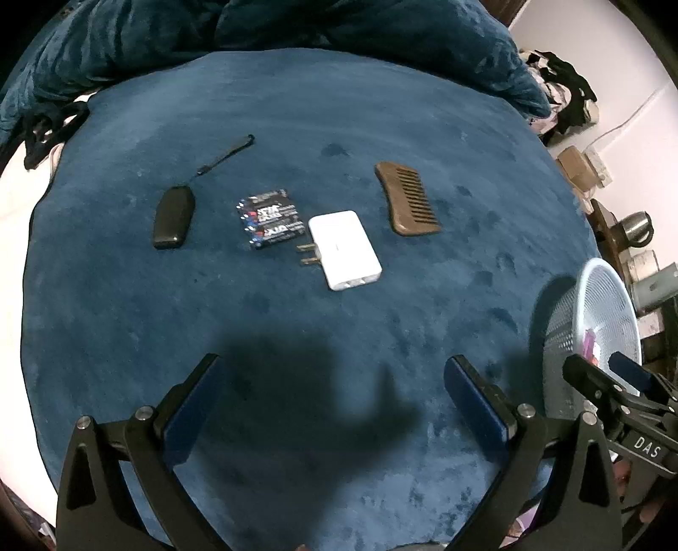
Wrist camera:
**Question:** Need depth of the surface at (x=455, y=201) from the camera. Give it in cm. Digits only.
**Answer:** 27.0

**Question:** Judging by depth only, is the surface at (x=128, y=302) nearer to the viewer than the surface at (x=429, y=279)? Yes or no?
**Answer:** Yes.

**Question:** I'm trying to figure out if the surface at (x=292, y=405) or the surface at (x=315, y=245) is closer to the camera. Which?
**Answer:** surface at (x=292, y=405)

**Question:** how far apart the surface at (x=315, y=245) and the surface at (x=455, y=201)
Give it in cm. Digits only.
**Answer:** 17.9

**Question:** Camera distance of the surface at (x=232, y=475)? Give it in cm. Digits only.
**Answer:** 13.7

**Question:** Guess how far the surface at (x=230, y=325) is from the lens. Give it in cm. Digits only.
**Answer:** 17.8

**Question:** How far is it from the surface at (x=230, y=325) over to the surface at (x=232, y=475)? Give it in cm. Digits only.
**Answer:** 11.3

